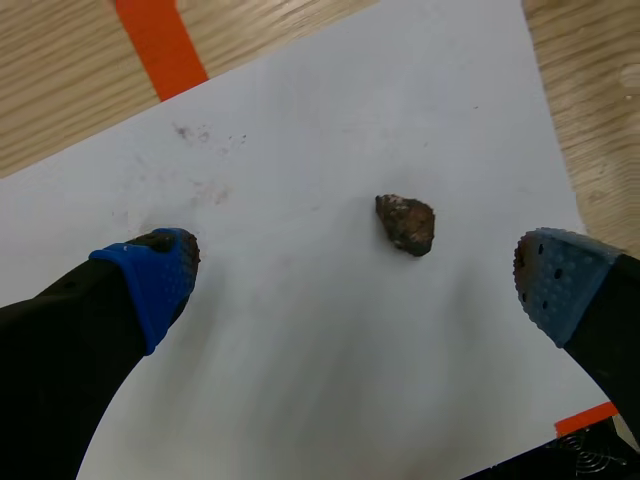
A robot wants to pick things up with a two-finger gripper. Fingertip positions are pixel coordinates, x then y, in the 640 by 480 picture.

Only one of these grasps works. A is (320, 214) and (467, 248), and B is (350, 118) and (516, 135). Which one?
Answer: A

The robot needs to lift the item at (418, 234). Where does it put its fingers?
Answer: [[371, 261], [433, 174]]

